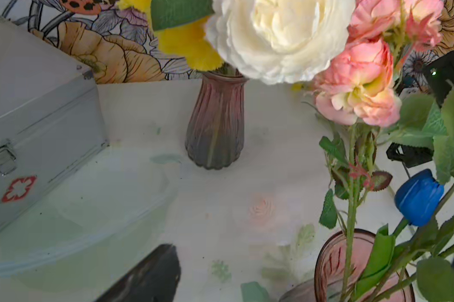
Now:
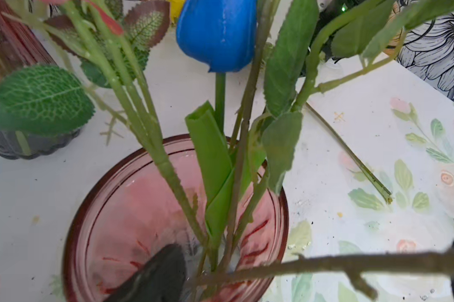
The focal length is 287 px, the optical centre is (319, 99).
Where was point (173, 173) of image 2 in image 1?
[350, 249]
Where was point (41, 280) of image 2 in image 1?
[208, 261]
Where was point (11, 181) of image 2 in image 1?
[196, 182]
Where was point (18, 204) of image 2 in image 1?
[198, 200]
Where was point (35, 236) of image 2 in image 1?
[206, 228]
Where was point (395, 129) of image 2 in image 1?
out of view
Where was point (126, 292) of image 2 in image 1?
on the gripper
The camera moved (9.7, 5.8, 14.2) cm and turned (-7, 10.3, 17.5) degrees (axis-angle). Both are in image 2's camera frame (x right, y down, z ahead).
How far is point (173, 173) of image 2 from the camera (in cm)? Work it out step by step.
Same point in image 1: (350, 249)
Lens distortion: small, but non-square pixels can throw off triangulation
Estimated depth ≈ 16.0 cm
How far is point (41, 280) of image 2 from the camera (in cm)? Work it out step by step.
Same point in image 1: (208, 261)
Lens distortion: small, but non-square pixels can throw off triangulation
Estimated depth ≈ 27.5 cm
